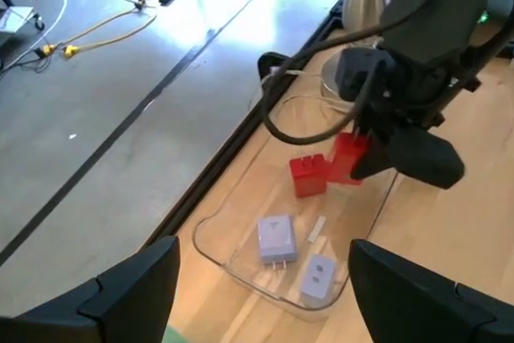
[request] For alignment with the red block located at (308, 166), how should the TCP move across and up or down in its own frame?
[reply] Move 9.0 centimetres to the right and 6.5 centimetres down.
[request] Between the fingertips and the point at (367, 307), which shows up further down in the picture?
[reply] In the picture, the point at (367, 307) appears further down.
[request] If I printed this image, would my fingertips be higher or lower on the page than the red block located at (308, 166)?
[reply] In the image, the fingertips appear lower than the red block located at (308, 166).
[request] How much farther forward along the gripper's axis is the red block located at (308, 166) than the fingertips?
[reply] Estimated 33.4 centimetres.
